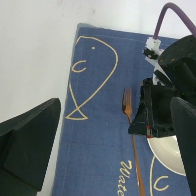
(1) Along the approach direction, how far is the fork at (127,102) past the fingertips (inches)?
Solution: About 6.5 inches
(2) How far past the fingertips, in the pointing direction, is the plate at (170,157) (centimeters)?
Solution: About 5.8 centimeters
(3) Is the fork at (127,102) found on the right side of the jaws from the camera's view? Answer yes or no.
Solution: Yes
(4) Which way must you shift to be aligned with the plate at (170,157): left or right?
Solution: Right
